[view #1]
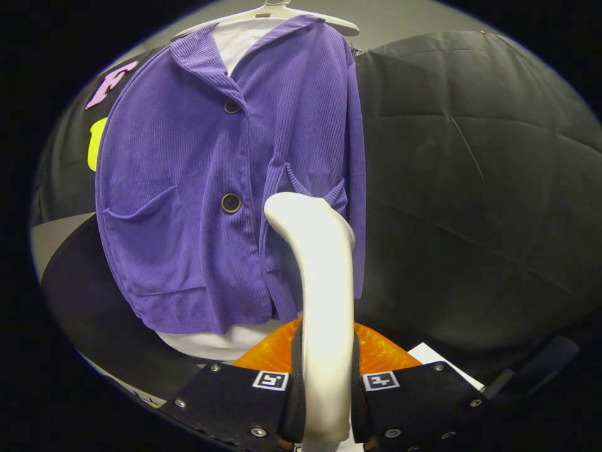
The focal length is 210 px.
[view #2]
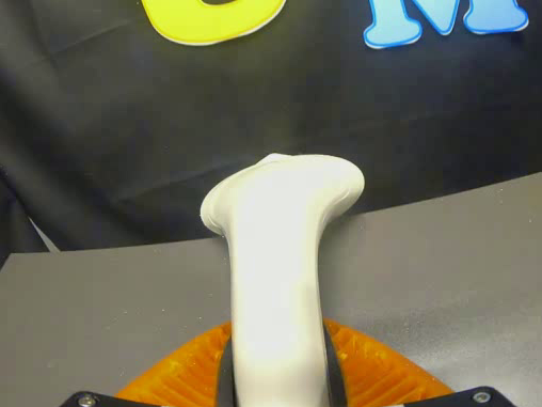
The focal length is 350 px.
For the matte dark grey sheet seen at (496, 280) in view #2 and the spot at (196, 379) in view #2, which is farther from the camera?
The matte dark grey sheet seen at (496, 280) in view #2, by depth.

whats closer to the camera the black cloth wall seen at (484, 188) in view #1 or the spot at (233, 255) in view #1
The spot at (233, 255) in view #1, it seems.

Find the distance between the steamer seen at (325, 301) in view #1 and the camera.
11.2 centimetres.

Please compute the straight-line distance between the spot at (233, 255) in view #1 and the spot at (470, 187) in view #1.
It's about 55.8 centimetres.

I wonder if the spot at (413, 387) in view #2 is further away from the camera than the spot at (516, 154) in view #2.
nope

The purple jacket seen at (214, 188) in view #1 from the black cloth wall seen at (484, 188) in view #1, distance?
Around 56.7 centimetres.

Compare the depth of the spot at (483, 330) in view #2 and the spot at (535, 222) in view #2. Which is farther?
The spot at (535, 222) in view #2 is farther.

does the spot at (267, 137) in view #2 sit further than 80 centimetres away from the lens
nope

